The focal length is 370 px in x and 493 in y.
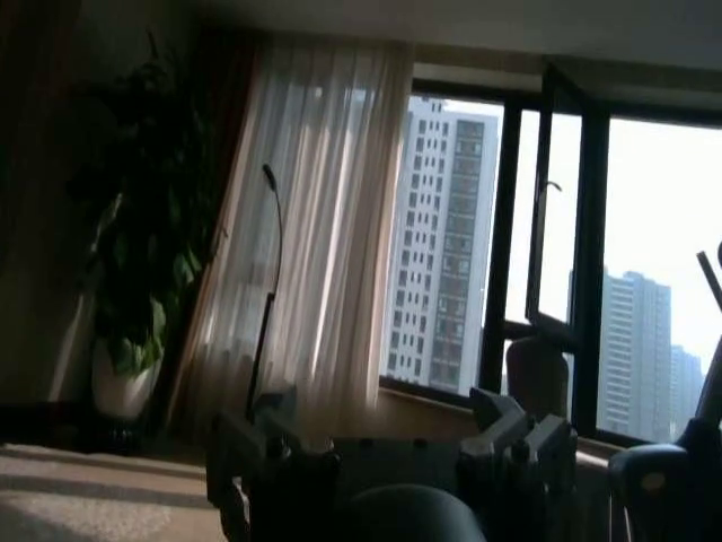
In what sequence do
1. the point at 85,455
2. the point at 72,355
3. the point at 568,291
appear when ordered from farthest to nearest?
the point at 568,291 > the point at 72,355 > the point at 85,455

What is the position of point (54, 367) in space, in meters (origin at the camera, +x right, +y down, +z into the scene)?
(-1.685, 0.378, 1.983)

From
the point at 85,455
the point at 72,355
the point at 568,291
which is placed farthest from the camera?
the point at 568,291

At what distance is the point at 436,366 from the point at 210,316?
157.8cm

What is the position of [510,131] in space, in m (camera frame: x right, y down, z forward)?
(1.087, -0.802, 2.728)

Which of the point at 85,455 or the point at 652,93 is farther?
the point at 652,93

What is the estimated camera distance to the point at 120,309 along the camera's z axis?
1785mm

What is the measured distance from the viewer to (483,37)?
2414 millimetres

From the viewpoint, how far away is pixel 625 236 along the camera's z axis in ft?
8.19

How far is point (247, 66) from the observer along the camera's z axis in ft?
9.10

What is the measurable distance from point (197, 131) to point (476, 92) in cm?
200.5

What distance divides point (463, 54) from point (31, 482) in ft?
9.43

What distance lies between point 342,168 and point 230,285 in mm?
1003

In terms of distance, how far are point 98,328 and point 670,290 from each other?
3.38 meters

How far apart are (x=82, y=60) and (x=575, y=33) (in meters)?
2.82

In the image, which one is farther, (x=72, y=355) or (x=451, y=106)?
(x=451, y=106)

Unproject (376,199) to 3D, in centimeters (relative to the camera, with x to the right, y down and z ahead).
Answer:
(7.7, -38.9, 252.2)

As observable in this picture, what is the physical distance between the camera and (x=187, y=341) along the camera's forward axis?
2.40 m

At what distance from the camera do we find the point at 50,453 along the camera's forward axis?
1612 millimetres

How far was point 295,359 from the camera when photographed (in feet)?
7.84

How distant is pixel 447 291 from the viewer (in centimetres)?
258.6

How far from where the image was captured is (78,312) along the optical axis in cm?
208.0

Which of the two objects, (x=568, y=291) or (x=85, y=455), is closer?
(x=85, y=455)
